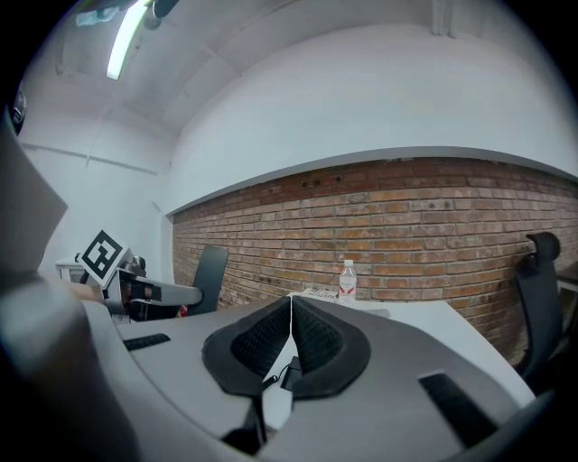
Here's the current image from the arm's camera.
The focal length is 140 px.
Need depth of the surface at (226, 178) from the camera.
Depth: 92.4 cm.

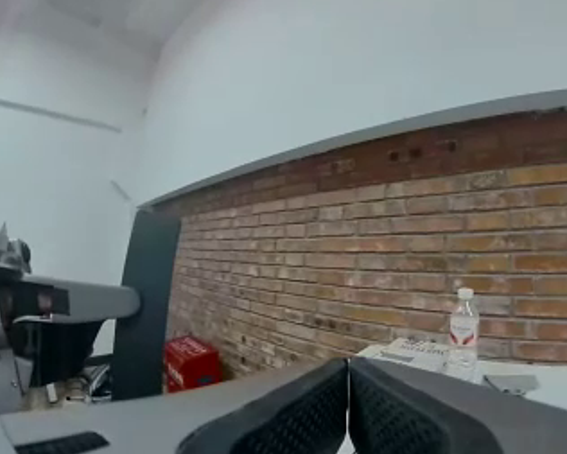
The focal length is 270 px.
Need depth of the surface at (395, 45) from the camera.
Depth: 68.5 cm.

